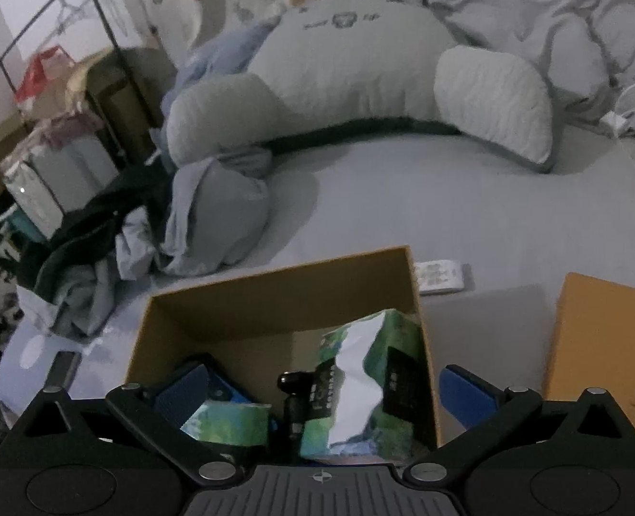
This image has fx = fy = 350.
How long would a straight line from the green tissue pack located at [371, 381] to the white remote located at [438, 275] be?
~196 mm
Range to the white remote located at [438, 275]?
Close to 426 mm.
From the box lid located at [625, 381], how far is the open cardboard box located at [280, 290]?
Estimated: 365 mm.
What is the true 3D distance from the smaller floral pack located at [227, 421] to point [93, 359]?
The distance is about 383 mm.
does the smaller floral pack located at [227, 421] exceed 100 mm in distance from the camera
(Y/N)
Y
